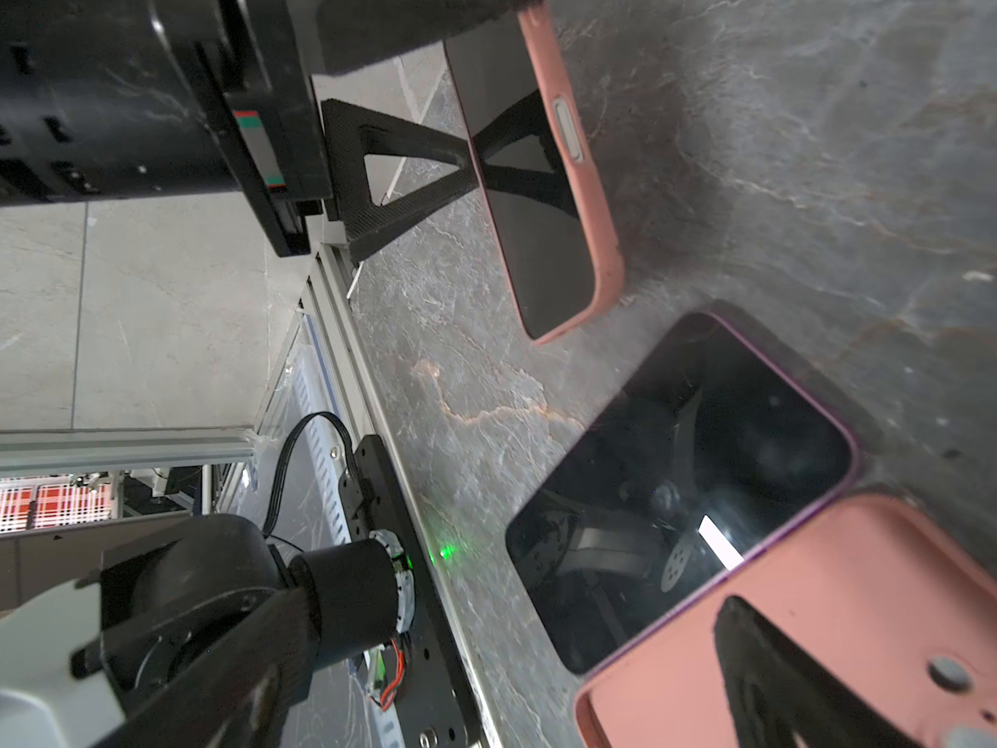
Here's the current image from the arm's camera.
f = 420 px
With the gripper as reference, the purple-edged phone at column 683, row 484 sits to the right.
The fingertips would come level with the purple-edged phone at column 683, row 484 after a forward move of 5.9 centimetres.
